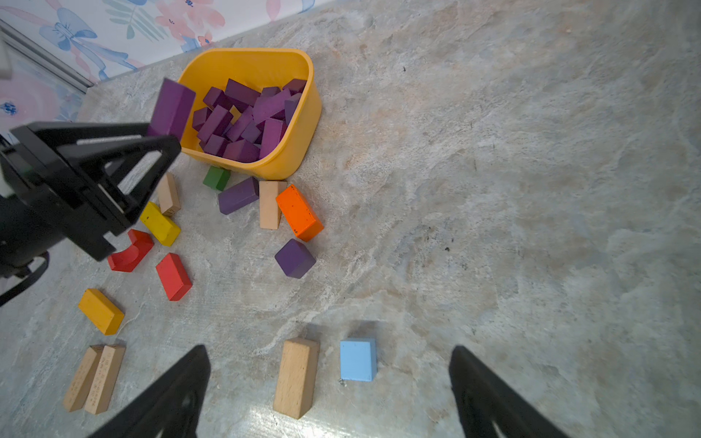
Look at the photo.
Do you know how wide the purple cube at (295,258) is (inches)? About 1.6 inches across.
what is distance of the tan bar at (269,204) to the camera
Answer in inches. About 13.7 inches.
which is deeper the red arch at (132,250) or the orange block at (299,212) the red arch
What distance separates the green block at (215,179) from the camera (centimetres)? Maybe 39.2 centimetres.
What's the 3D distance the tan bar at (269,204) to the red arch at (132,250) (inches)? Around 10.3 inches, point to point.
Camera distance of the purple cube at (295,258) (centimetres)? 29.8 centimetres.
